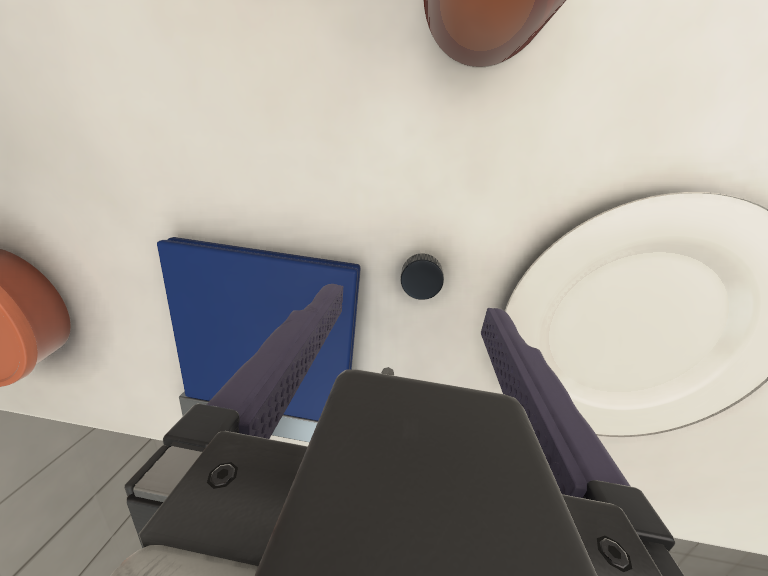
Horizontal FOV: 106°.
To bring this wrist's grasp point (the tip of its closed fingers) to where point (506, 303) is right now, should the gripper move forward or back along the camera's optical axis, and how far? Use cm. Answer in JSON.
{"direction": "forward", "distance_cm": 6.4}

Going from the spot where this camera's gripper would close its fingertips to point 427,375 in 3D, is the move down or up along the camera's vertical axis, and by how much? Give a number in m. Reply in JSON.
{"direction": "down", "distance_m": 0.068}

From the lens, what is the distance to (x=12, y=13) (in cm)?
19.5

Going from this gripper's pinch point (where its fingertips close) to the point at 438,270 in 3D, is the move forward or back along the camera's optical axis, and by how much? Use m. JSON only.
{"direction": "forward", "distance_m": 0.042}

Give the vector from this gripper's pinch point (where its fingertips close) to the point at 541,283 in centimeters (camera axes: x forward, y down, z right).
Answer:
(4.2, -1.5, 9.7)

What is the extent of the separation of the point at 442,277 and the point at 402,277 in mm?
29

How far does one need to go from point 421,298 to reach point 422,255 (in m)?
0.032

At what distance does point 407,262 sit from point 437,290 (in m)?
0.030

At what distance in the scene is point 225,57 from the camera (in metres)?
0.191

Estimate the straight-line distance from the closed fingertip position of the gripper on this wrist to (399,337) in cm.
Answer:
9.2

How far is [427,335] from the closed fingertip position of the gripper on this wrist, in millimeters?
90

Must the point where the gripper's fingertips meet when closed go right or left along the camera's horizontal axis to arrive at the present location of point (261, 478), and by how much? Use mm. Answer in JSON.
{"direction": "left", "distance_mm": 38}

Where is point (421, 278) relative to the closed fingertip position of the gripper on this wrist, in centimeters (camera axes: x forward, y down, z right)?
(4.6, -1.9, 1.1)

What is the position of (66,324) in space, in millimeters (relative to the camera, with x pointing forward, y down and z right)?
(286, 36, -311)

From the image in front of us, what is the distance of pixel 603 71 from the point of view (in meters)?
0.171

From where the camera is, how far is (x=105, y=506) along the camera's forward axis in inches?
25.71

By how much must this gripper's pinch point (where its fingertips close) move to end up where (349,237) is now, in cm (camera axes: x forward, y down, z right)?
(5.9, -5.1, -4.3)

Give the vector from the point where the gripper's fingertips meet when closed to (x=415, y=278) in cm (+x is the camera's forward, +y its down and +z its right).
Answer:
(4.6, -1.9, 0.7)

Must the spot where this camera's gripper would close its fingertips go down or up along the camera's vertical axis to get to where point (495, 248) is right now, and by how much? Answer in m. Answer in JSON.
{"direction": "up", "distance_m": 0.042}

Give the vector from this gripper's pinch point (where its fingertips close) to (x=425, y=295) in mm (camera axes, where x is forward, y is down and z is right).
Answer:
(50, -7, 15)
